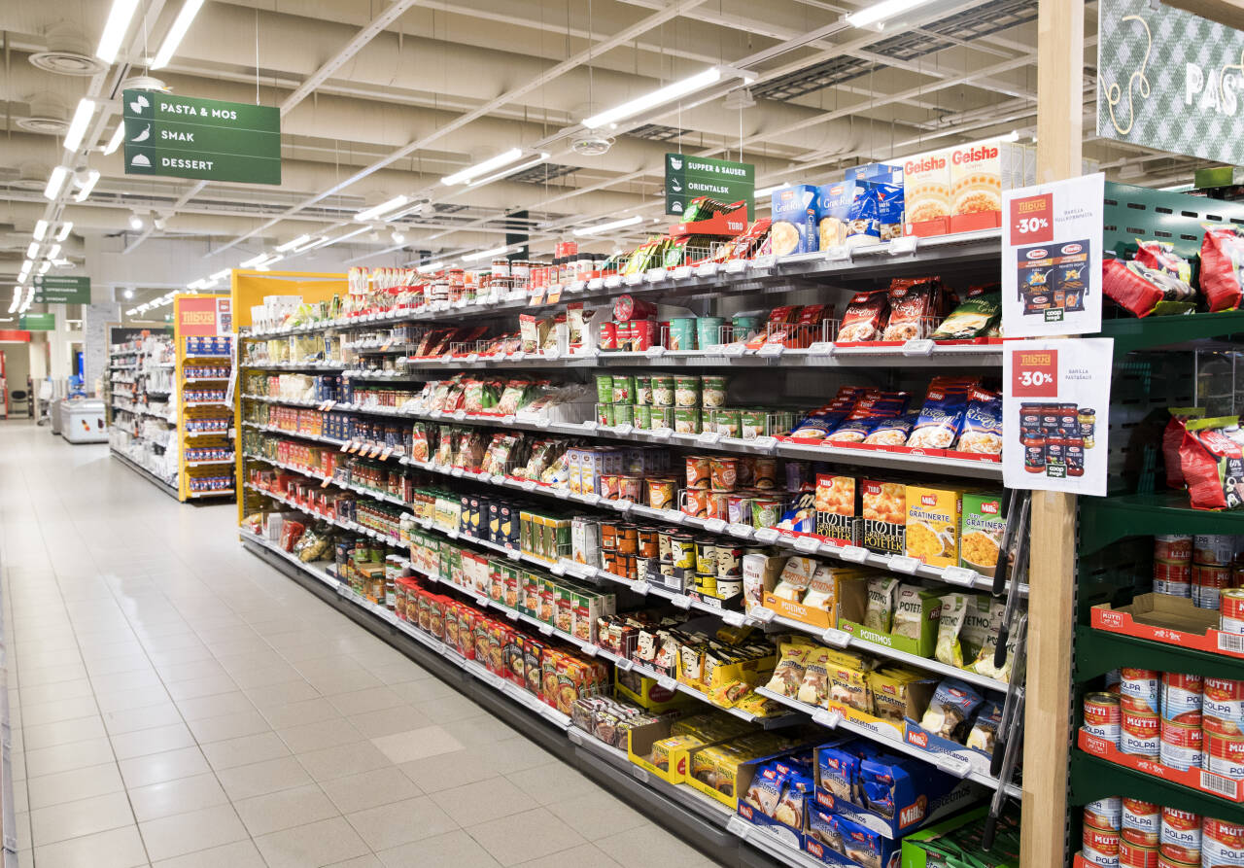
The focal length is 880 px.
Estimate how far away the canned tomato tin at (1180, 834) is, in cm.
206.4
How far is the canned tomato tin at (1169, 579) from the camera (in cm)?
224.6
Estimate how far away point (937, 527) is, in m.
2.637
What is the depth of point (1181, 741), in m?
2.045
